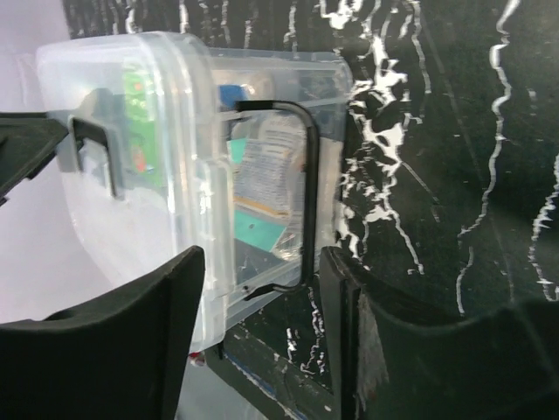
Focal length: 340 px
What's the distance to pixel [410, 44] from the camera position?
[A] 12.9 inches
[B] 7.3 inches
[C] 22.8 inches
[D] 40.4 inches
[B]
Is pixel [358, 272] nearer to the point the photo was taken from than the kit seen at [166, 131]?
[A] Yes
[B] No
[A]
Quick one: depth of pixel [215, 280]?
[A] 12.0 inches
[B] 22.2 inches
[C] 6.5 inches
[C]
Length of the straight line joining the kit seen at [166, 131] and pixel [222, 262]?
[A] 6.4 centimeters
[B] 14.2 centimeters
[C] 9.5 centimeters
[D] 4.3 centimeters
[A]
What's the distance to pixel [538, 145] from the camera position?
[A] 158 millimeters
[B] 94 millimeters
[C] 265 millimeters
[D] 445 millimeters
[A]
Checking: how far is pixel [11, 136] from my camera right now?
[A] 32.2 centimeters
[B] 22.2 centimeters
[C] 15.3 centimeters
[B]
